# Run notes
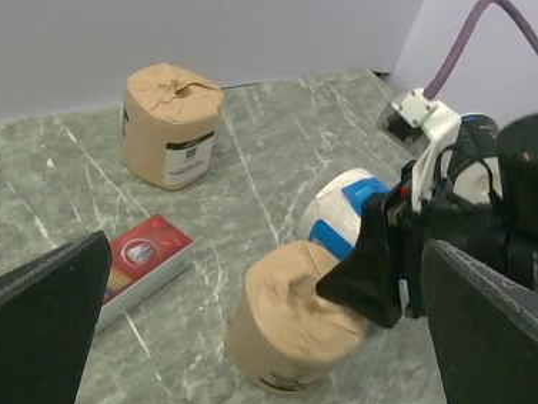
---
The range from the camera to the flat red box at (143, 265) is 0.549 metres.
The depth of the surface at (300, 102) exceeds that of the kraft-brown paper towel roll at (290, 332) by 0.442 metres.
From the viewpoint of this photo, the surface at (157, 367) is 0.520 metres away.
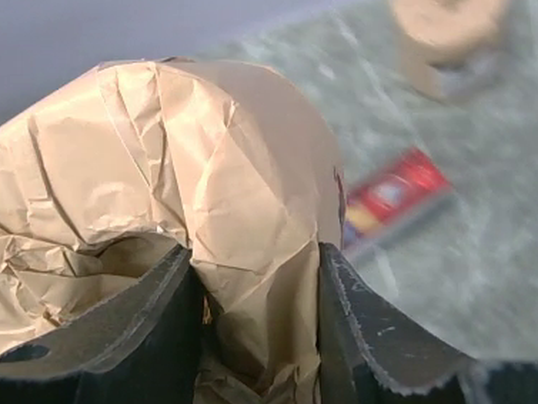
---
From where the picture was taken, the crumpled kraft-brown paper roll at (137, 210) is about 0.130 metres away.
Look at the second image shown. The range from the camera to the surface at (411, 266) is 0.552 metres.
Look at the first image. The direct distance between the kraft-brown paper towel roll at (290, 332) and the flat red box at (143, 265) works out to 0.177 metres.
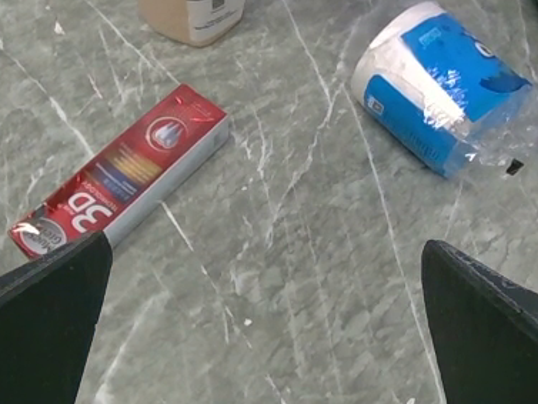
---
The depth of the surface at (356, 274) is 0.480 metres.
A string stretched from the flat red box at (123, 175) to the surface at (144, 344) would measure 0.137 metres.
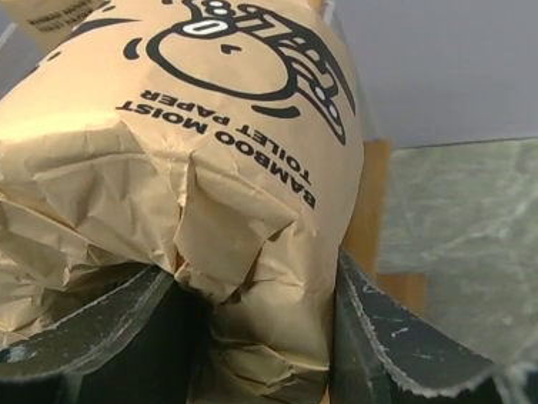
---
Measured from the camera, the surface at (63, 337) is 0.083 metres away.
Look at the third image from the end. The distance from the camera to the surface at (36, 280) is 0.135 metres.
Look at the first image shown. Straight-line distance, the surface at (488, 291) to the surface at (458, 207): 0.277 metres.
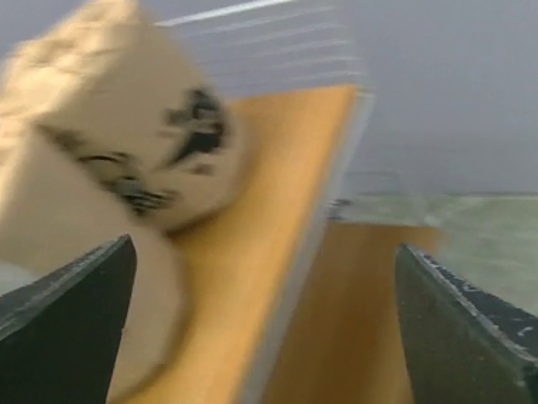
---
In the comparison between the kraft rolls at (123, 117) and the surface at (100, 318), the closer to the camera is the surface at (100, 318).
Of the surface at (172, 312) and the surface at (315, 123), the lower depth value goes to the surface at (172, 312).
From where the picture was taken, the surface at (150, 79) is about 0.282 metres away.
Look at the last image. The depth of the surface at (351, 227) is 0.495 metres.
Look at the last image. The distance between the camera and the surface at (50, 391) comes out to 0.100 metres.
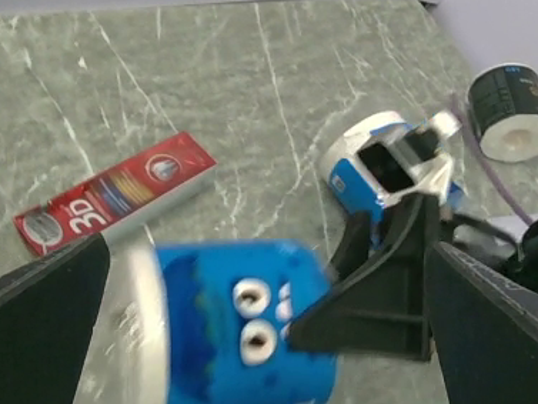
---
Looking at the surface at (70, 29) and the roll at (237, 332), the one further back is the surface at (70, 29).
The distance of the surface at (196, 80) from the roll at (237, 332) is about 0.460 metres.
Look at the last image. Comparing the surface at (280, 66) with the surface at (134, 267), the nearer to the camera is the surface at (134, 267).
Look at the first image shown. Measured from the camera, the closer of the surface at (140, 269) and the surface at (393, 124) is the surface at (393, 124).
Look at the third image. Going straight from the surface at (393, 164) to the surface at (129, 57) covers 0.284 metres.
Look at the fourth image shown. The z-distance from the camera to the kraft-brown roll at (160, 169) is 0.101 metres.
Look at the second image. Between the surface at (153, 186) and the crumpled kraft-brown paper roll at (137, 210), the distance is 0.007 metres.
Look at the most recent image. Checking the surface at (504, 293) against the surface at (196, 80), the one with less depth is the surface at (504, 293).
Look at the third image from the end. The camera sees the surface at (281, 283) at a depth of 0.109 metres.
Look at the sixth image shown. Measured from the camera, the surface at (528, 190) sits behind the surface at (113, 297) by 0.467 metres.
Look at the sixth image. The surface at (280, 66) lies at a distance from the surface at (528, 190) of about 0.390 metres.
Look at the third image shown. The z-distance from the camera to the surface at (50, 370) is 0.117 metres.
